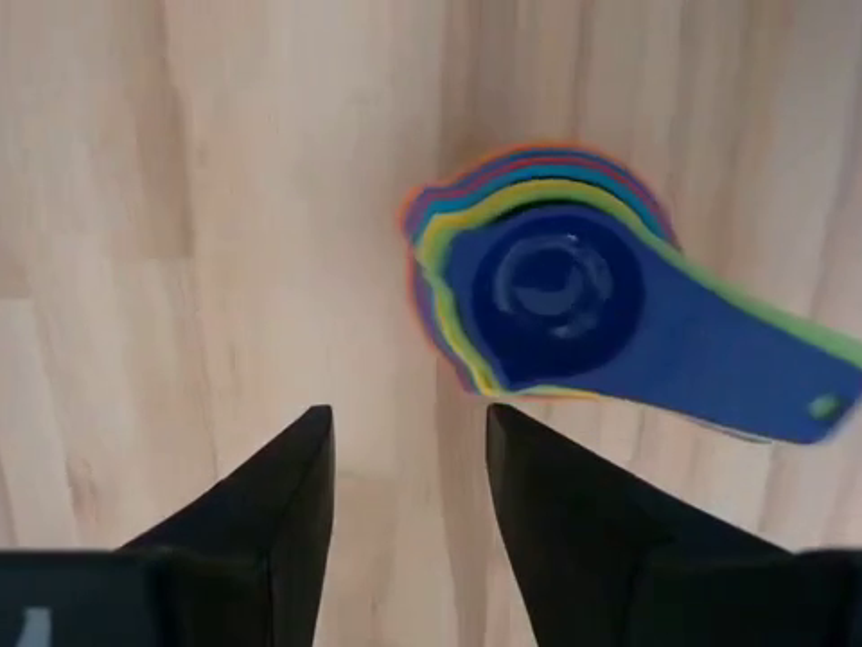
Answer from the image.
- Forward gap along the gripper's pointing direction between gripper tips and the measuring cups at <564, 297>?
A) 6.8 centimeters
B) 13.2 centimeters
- A
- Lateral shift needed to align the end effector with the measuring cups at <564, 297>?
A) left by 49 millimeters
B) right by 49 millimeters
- B
